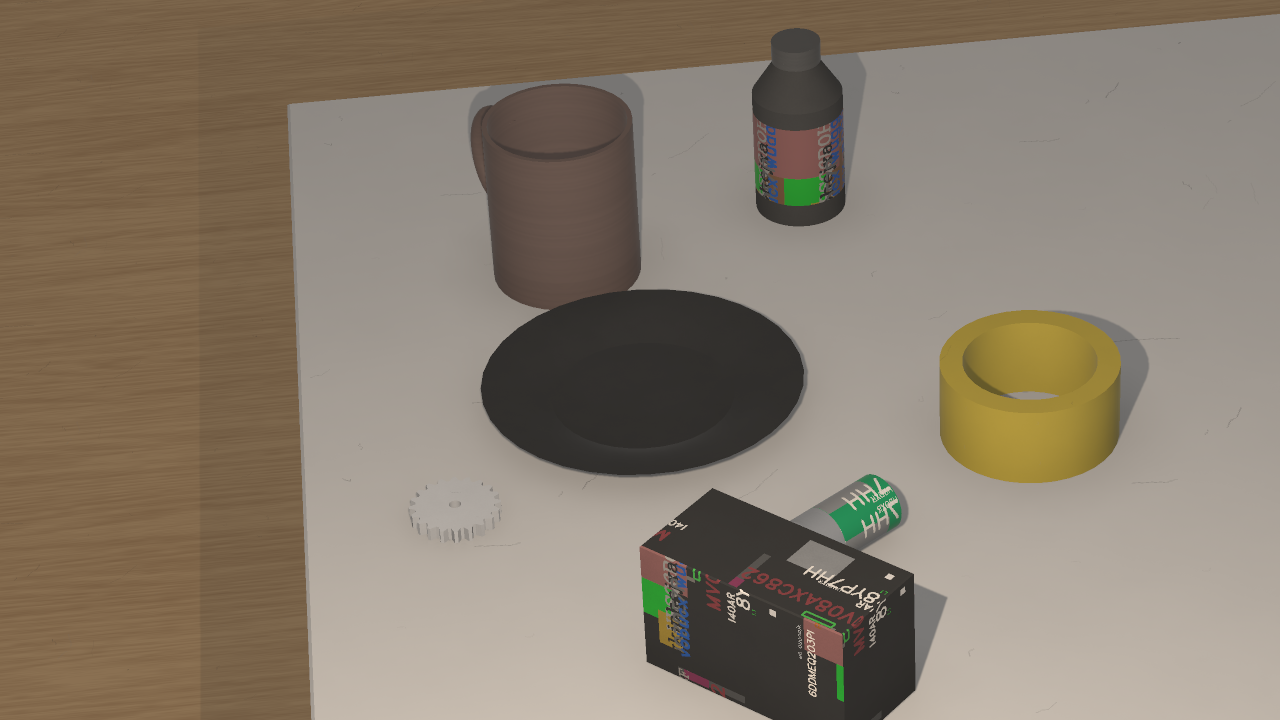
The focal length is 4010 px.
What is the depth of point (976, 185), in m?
2.497
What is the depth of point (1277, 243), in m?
2.427
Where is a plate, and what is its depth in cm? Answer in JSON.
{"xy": [642, 382], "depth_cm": 233.3}
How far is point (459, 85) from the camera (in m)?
4.212
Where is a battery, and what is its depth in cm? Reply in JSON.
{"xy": [855, 513], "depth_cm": 217.6}
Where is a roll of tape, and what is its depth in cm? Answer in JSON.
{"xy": [1029, 426], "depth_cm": 221.8}
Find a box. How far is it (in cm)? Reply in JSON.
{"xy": [777, 614], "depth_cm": 203.7}
